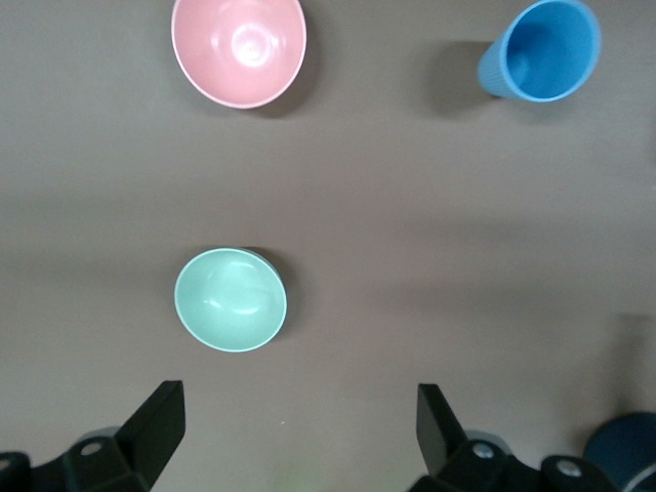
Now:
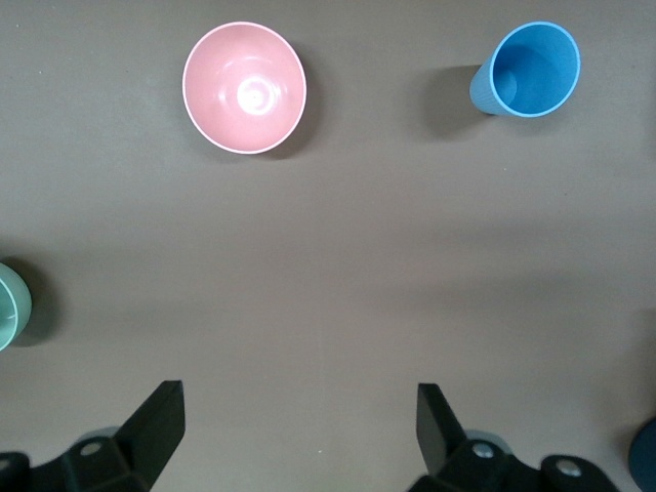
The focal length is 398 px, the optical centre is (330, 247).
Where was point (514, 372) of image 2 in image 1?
[485, 363]
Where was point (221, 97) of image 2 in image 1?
[214, 43]
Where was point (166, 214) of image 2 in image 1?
[144, 164]
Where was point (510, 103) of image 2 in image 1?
[520, 84]
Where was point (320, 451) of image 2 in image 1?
[283, 423]
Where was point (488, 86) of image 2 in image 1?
[497, 65]
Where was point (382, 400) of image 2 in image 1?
[351, 378]
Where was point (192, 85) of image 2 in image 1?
[183, 24]
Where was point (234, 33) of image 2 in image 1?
out of view
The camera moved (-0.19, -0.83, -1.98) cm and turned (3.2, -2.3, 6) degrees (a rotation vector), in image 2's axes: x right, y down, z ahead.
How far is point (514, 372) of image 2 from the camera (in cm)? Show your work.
In image 1: (485, 363)
Lens distortion: small
Corrected for the turn = (485, 363) rotated by (-3.2, 2.3, -6) degrees = (519, 371)
Disparity in x = 519 - 514 = 5 px, too small to triangulate
Estimated depth ≈ 54.5 cm
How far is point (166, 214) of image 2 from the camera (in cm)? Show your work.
In image 1: (144, 164)
Lens distortion: small
Corrected for the turn = (144, 164) rotated by (-3.2, 2.3, -6) degrees = (158, 207)
Disparity in x = 158 - 166 = -8 px, too small to triangulate
Estimated depth ≈ 51.5 cm
